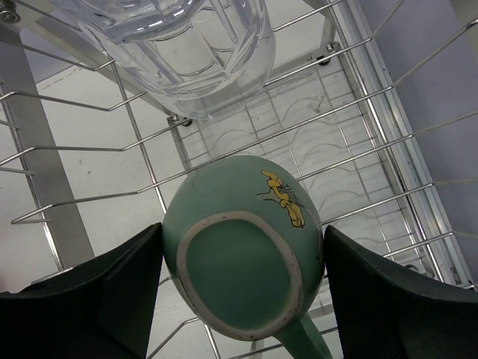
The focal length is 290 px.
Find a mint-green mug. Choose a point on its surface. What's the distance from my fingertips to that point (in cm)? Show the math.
Where the fingertips would meet: pixel (242, 219), depth ~ 14.9 cm
Mint-green mug: pixel (239, 254), depth ~ 11.7 cm
Forward = object depth - fingertip depth = 11.7 - 14.9 = -3.2 cm
Right of the fingertips ~ -0.1 cm
Down from the fingertips ~ 1.0 cm
Straight-line distance = sqrt(forward**2 + right**2 + down**2) = sqrt((-3.2)**2 + (-0.1)**2 + 1.0**2) = 3.4 cm
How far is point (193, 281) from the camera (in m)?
0.117
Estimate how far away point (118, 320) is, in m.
0.086
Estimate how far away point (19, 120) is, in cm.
17.1
